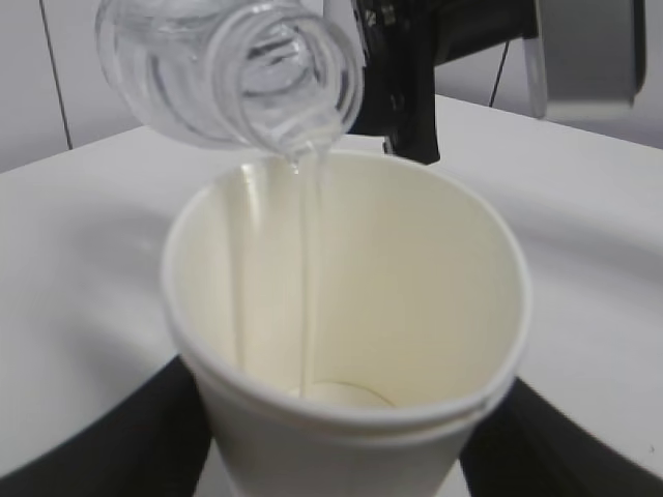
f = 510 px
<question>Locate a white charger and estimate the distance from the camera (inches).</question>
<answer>I'd need a view that shows the white charger, and this one doesn't.</answer>
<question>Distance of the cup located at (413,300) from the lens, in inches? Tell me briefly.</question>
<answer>I'd say 5.3 inches.</answer>
